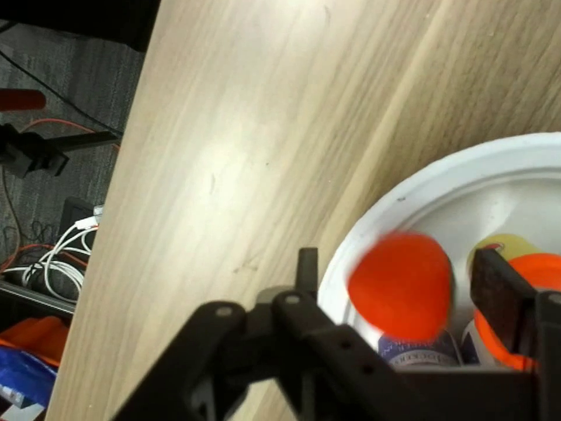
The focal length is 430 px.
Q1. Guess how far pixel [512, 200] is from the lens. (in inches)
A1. around 8.0 in

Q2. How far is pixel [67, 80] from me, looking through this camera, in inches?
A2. around 54.5 in

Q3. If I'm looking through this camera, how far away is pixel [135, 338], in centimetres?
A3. around 27.6 cm

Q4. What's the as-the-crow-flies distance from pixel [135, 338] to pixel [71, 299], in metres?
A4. around 1.485 m

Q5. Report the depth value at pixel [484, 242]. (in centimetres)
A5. around 21.2 cm

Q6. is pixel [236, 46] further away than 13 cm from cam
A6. yes

